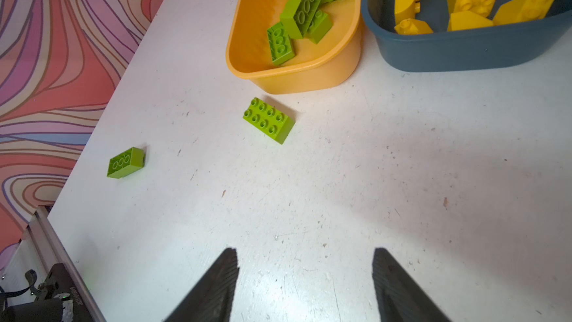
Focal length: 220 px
**Question:** If this image were rotated 180 degrees, which side of the yellow lego @ column 526, row 8 would the gripper be on, left or right?
A) right B) left
**Answer:** A)

**Question:** Of the two sideways gaps around the dark blue container @ column 435, row 50, is the gap to the left border the smaller one?
A) yes B) no
**Answer:** B)

